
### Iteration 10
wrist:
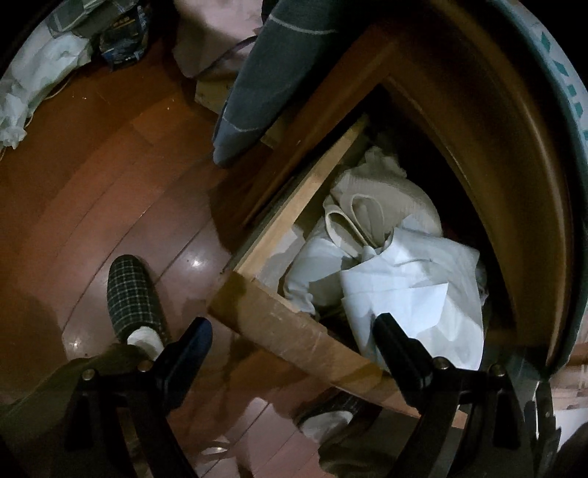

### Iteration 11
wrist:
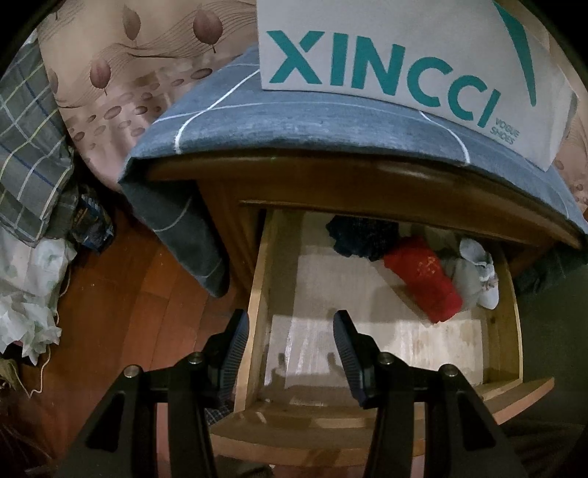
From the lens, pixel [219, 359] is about 7.8 cm away.
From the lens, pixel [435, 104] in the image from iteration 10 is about 9.5 cm away.
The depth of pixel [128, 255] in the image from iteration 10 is 35.3 cm.
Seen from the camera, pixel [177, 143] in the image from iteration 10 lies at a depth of 43.1 cm.
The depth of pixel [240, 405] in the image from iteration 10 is 41.3 cm.
